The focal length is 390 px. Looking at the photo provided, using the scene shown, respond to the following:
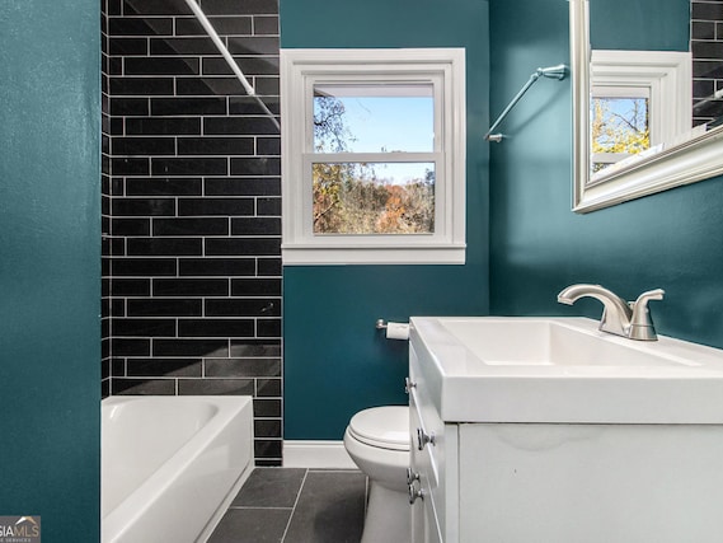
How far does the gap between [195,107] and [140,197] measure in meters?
0.56

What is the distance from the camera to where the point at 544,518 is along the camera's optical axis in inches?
19.7

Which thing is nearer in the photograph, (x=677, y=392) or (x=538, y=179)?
(x=677, y=392)

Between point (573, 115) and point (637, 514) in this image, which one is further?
point (573, 115)

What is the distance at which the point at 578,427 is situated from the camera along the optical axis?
0.50 m

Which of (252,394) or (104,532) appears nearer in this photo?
(104,532)

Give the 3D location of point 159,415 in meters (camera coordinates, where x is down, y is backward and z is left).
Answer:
(0.73, -2.02, 1.02)

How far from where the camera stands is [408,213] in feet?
7.04

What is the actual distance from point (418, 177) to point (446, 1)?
90cm

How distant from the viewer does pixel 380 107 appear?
2159 mm

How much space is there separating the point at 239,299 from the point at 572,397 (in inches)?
74.0

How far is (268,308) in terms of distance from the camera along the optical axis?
2125 millimetres

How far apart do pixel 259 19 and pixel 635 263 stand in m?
2.11

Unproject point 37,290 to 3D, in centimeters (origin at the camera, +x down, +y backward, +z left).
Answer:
(3, -61, 50)

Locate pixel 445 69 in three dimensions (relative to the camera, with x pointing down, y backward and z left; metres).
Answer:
(-1.06, -2.08, -0.44)

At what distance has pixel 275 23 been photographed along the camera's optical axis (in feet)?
6.82

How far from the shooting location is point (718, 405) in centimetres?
49

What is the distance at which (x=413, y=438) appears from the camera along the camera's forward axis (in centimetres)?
109

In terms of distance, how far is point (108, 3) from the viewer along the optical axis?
2.08m

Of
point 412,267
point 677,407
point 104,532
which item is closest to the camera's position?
point 677,407

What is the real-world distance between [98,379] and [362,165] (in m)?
1.67

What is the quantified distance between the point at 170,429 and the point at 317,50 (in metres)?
2.08

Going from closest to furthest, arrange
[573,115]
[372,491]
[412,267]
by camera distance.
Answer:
[573,115] → [372,491] → [412,267]
